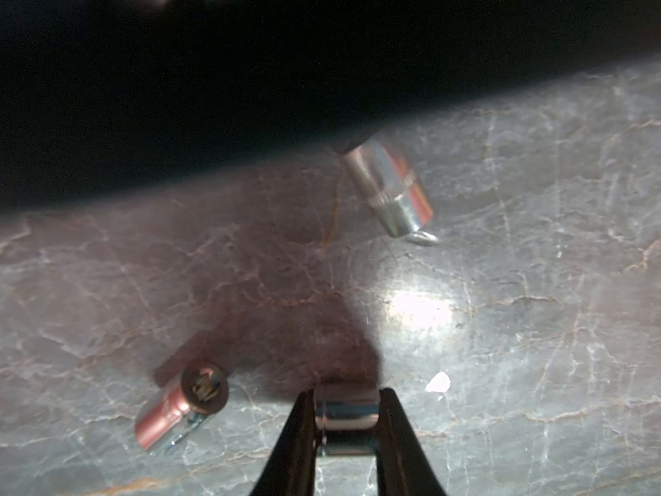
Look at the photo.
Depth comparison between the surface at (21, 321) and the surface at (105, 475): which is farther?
the surface at (105, 475)
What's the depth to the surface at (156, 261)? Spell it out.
eighty-two millimetres
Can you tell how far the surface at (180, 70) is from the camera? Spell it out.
sixty-six millimetres
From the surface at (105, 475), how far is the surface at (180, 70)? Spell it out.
one hundred thirty-three millimetres
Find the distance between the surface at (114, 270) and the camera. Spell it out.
eighty-two millimetres
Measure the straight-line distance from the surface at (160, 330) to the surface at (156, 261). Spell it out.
twenty-two millimetres
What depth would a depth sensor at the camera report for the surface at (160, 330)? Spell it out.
eighty-nine millimetres
